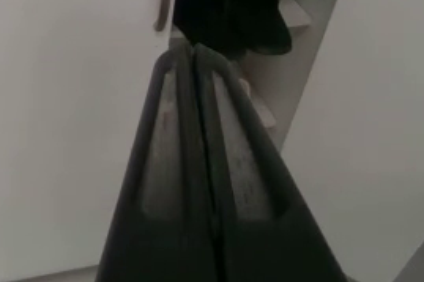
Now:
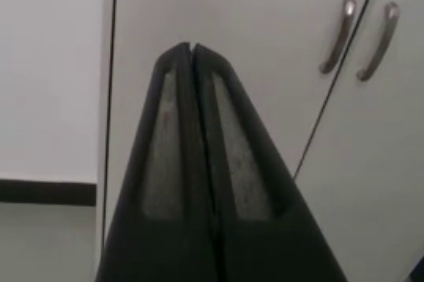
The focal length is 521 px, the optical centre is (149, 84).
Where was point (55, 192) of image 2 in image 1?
out of view
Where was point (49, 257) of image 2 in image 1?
out of view
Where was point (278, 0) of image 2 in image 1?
out of view
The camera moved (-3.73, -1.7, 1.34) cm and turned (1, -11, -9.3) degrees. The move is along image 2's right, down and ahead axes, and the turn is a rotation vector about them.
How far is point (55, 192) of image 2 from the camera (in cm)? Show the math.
Same point in image 1: out of view, so can't triangulate
Depth by eye ~ 72.1 cm
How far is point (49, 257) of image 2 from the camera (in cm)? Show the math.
Same point in image 1: out of view, so can't triangulate
Depth by eye ~ 67.9 cm
